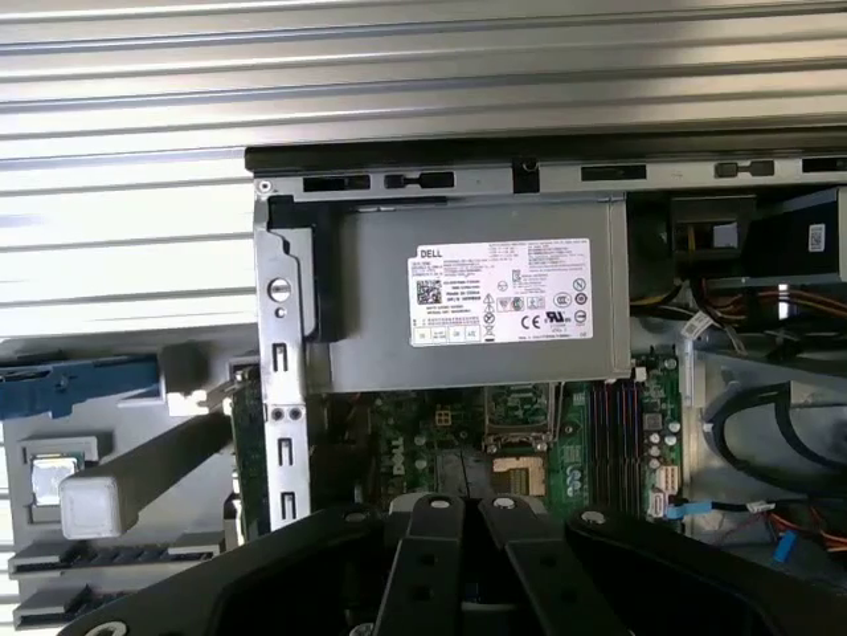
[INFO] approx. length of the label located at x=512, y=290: 3 inches
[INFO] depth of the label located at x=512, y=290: 9 inches
